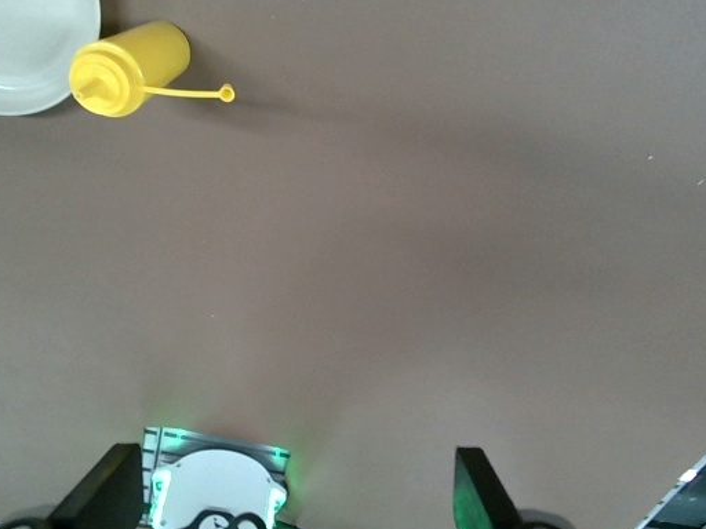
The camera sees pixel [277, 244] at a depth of 56.0 cm.
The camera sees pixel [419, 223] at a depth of 55.4 cm.
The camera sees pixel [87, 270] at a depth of 56.9 cm.
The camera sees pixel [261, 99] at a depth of 48.3 cm.
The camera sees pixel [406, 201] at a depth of 54.0 cm.
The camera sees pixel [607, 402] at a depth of 69.6 cm.
